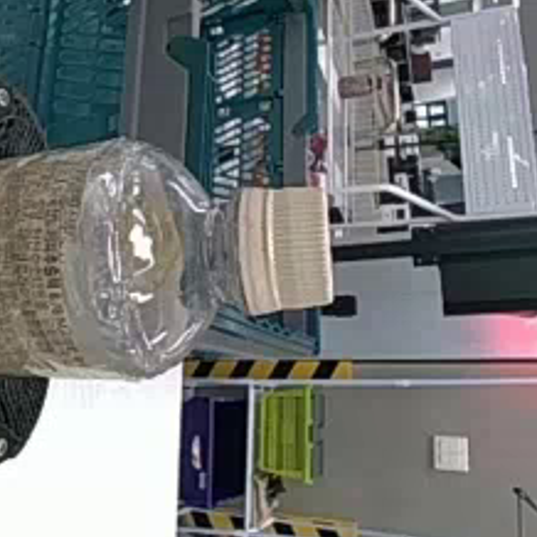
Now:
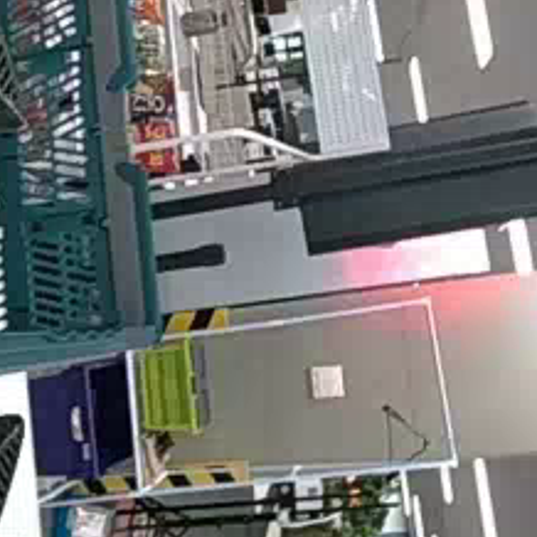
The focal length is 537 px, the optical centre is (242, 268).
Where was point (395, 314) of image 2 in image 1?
[534, 390]
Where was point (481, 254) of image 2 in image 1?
out of view
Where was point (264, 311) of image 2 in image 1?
[390, 370]
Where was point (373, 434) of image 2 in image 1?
[500, 520]
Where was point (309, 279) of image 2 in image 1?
[442, 342]
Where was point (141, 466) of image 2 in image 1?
[251, 507]
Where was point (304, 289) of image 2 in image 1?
[435, 352]
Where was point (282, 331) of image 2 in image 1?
[406, 392]
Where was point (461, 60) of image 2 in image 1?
out of view
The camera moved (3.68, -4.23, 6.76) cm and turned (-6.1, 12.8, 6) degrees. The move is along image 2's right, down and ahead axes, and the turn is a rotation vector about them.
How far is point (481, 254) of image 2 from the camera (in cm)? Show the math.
In image 1: out of view, so can't triangulate
Depth ≈ 213.6 cm
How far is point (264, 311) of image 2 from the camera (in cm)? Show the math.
In image 1: (390, 370)
Lens distortion: small
Corrected for the turn = (390, 370) rotated by (6.1, -12.8, -6) degrees = (272, 300)
Parallax in y = 300 - 311 = -11 px
Pixels from centre = 300 - 268 = 32 px
Depth = (focal length × move down - pixels from centre × move ahead) / parallax = (537 × (-4.23) - 32 × 6.76) / (-11) = (-2271.51 - 216.32) / (-11) = -2487.83 / (-11) = 226.2 cm
